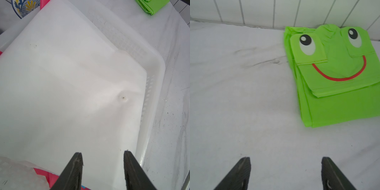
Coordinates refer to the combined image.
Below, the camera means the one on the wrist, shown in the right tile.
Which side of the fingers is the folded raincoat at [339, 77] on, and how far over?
Right by 0.121 metres

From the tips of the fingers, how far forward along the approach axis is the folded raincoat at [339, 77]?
0.206 metres

